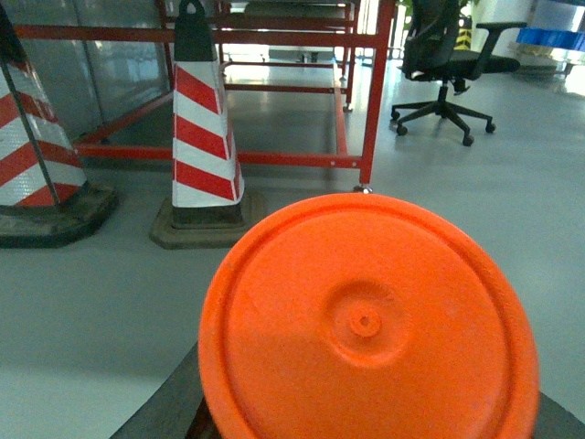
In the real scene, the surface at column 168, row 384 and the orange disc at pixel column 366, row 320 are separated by four centimetres, point to point.
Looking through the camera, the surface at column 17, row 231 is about one hundred nine centimetres away.
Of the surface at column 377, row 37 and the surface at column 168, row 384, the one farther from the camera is the surface at column 377, row 37.
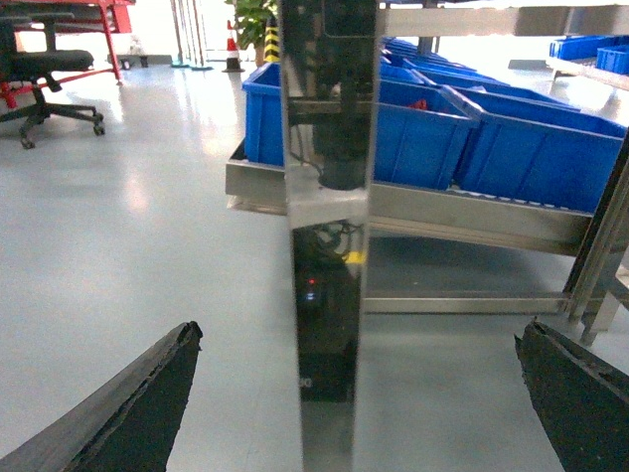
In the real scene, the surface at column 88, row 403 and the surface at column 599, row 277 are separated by ninety-seven centimetres, point to point.
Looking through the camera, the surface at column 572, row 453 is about eight centimetres away.
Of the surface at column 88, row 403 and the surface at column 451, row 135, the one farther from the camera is the surface at column 451, row 135.
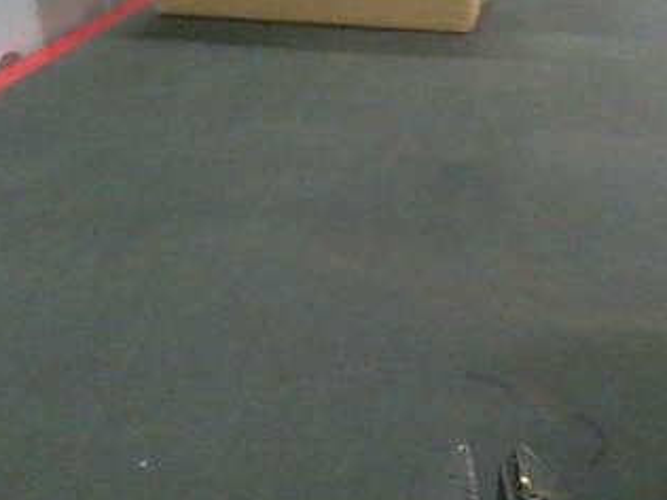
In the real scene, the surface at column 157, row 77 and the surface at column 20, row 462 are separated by sixty-five centimetres, point to point.
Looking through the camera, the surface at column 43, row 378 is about fifty-two centimetres away.
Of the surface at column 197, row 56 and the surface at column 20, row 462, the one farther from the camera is the surface at column 197, row 56.
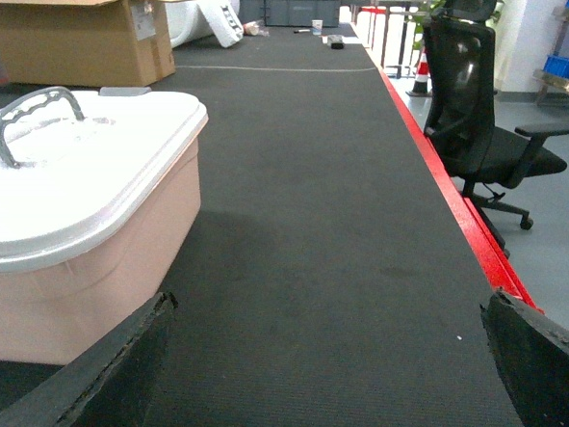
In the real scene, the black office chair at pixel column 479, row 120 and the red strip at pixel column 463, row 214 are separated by one hundred fourteen centimetres, point to point.
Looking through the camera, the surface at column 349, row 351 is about thirty-five centimetres away.
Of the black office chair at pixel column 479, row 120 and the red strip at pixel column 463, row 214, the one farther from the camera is the black office chair.
